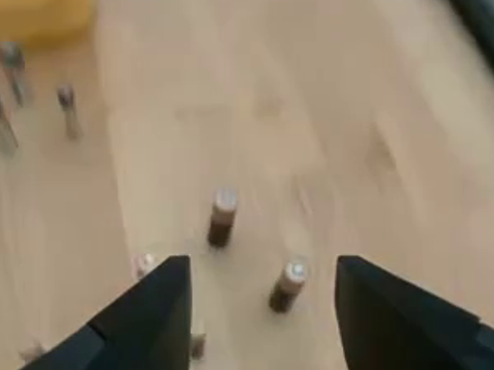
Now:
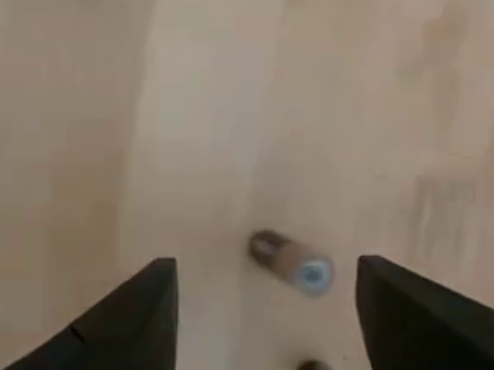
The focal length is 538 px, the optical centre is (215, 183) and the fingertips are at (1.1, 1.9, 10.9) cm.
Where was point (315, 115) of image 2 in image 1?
[216, 164]
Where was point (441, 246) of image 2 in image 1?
[321, 208]
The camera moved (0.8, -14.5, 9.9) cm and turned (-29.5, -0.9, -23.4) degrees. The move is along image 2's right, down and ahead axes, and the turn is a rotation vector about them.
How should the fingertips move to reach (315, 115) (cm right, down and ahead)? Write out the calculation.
In image 1: (216, 164)
Lens distortion: small
With the camera's turn undone = (216, 164) rotated by (29.5, 0.9, 23.4) degrees = (297, -133)
Parallax in y = -133 - 115 = -248 px
Pixels from centre = -133 - 183 = -316 px
Depth = (focal length * move down - pixels from centre * move ahead) / parallax = (538 * (-14.5) - (-316) * 9.9) / (-248) = (-7801 - (-3128.4)) / (-248) = -4672.6 / (-248) = 18.8 cm
Right of the camera = (x - centre x) * depth / focal length = (315 - 215) * 18.8 / 538 = 3.5 cm
Down from the camera = (y - centre y) * depth / focal length = (115 - 183) * 18.8 / 538 = -2.4 cm
From the fingertips = (right, down, depth) - fingertips = (3.5, -2.4, 18.8) - (1.1, 1.9, 10.9) = (2.4, -4.3, 7.9) cm
Between the fingers? no
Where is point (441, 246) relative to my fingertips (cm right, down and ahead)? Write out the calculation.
In image 1: (321, 208)
Lens distortion: small
With the camera's turn undone = (321, 208) rotated by (29.5, 0.9, 23.4) degrees = (380, -31)
Parallax in y = -31 - 246 = -277 px
Pixels from centre = -31 - 183 = -214 px
Depth = (focal length * move down - pixels from centre * move ahead) / parallax = (538 * (-14.5) - (-214) * 9.9) / (-277) = (-7801 - (-2118.6)) / (-277) = -5682.4 / (-277) = 20.5 cm
Right of the camera = (x - centre x) * depth / focal length = (441 - 215) * 20.5 / 538 = 8.6 cm
Down from the camera = (y - centre y) * depth / focal length = (246 - 183) * 20.5 / 538 = 2.4 cm
From the fingertips = (right, down, depth) - fingertips = (8.6, 2.4, 20.5) - (1.1, 1.9, 10.9) = (7.5, 0.5, 9.6) cm
Between the fingers? no
